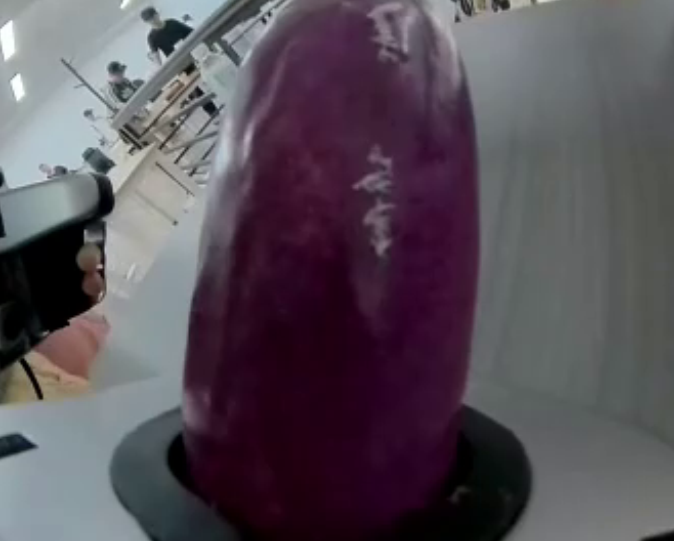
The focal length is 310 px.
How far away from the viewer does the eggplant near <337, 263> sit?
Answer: around 5.3 centimetres
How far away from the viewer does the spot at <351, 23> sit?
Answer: around 5.0 centimetres
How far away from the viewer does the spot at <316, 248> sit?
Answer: around 5.3 centimetres
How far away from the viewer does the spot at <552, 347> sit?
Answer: around 15.7 centimetres
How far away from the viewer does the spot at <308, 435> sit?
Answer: around 5.5 centimetres
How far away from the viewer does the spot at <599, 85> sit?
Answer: around 20.3 centimetres
